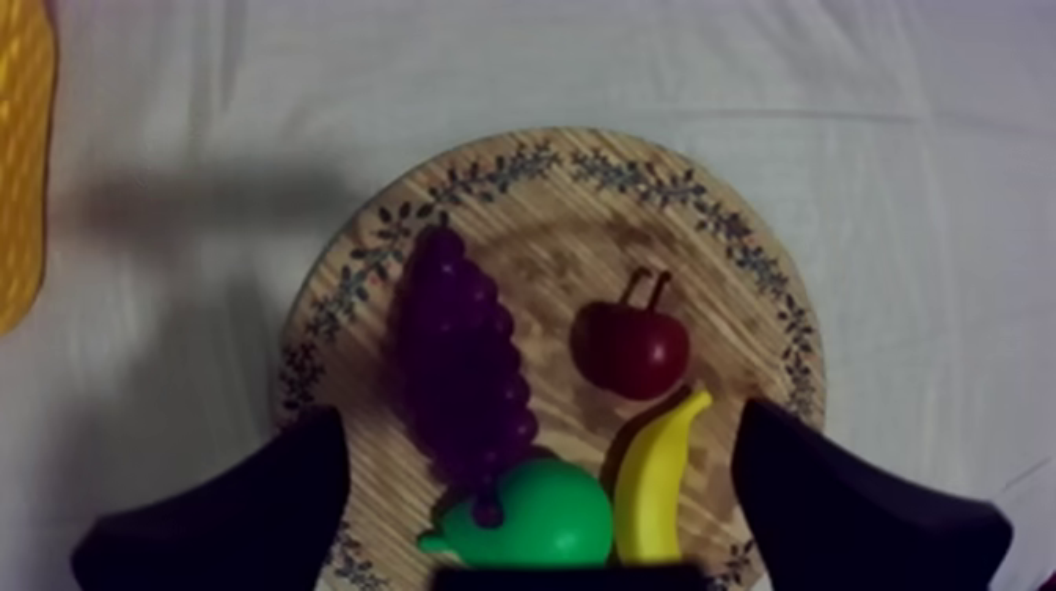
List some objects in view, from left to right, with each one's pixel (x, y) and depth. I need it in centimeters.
1. yellow plastic basket: [24, 156]; 22.0 cm
2. purple grape bunch: [465, 392]; 26.0 cm
3. green toy pear: [555, 513]; 26.8 cm
4. round wooden plate: [561, 219]; 32.4 cm
5. red toy cherry: [629, 351]; 29.5 cm
6. yellow toy banana: [646, 491]; 30.4 cm

